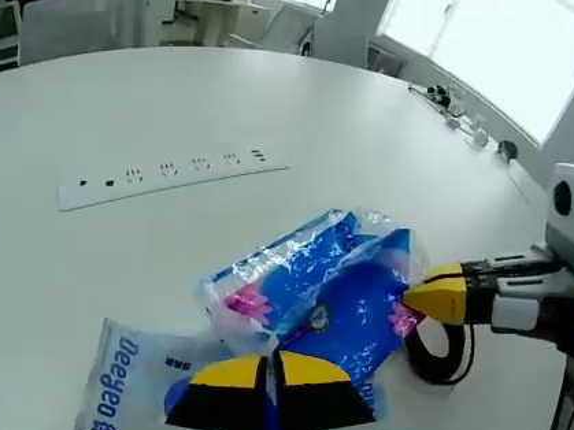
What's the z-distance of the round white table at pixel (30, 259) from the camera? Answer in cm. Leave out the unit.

17.9

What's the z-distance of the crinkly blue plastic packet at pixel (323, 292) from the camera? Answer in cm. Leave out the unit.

16.1

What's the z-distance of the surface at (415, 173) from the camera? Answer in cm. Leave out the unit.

52.1

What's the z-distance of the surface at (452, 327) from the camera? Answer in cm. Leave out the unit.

26.5

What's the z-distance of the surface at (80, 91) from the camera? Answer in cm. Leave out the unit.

39.5

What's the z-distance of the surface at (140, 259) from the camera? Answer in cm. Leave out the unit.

22.5

